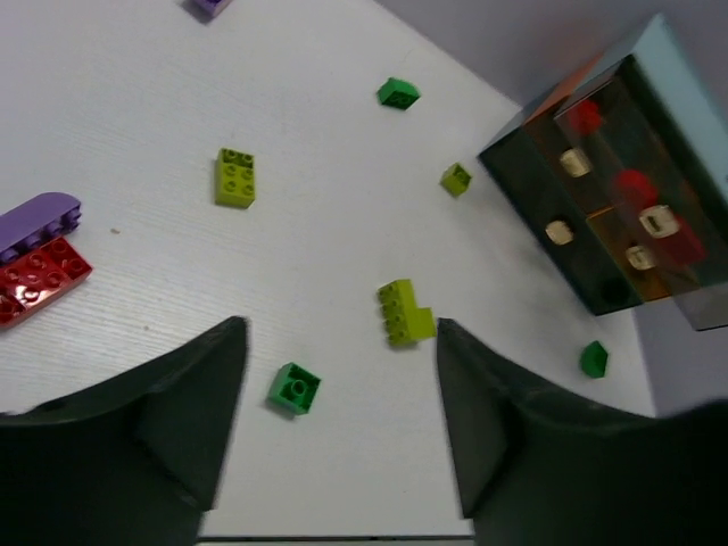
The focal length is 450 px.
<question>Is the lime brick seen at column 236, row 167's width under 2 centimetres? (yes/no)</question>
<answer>no</answer>
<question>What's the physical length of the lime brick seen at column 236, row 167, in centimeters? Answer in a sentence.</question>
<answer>My estimate is 5 centimetres.</answer>
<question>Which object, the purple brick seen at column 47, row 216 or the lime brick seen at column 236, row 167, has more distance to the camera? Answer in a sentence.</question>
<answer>I think the lime brick.</answer>
